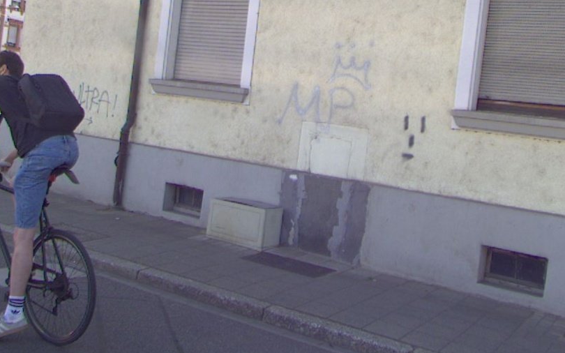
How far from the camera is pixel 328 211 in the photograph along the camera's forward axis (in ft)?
24.5

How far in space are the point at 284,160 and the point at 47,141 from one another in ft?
12.8

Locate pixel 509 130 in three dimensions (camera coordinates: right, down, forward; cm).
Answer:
(214, -42, 646)

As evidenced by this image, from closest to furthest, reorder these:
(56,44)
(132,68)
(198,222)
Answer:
1. (198,222)
2. (132,68)
3. (56,44)

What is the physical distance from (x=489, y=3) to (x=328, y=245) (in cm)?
294

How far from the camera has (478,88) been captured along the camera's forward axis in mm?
6814

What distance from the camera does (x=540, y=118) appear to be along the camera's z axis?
6.51m

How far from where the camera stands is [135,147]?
897 centimetres

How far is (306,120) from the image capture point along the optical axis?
7.70m

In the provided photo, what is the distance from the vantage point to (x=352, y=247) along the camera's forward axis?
7285 millimetres

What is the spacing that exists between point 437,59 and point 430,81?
224mm

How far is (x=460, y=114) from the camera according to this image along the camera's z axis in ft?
21.8

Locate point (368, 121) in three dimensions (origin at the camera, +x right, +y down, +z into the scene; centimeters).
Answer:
(92, -57, 731)

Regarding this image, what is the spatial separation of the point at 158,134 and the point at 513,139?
4.46 meters

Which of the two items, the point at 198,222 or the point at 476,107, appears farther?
the point at 198,222

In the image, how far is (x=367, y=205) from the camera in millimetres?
7268

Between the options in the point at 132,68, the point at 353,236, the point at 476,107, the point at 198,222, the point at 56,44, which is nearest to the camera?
the point at 476,107

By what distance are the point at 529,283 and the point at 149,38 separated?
5.80 m

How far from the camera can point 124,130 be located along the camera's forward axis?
8935mm

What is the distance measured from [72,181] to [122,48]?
5153mm

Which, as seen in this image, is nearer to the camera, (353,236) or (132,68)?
(353,236)

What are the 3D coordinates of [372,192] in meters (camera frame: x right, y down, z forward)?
(0.94, 0.15, 7.19)

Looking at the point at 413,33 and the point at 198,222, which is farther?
the point at 198,222
